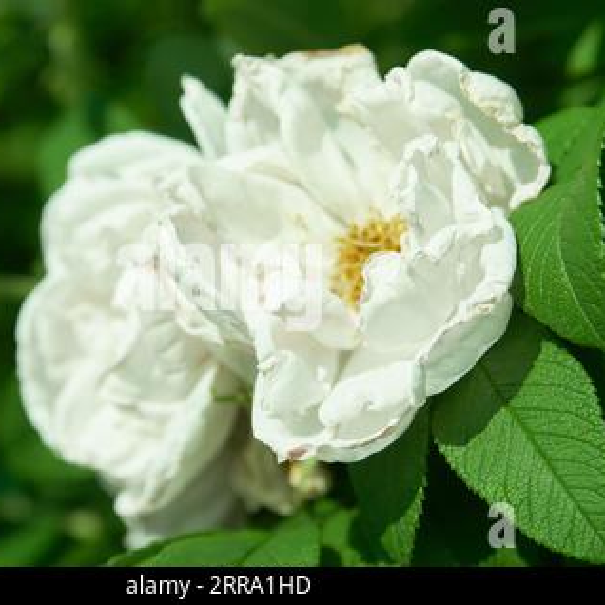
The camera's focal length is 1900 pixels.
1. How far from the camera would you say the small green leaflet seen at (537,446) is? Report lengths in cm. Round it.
30
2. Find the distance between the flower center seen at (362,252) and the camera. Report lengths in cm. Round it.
33
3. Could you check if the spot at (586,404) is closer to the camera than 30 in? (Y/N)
Y
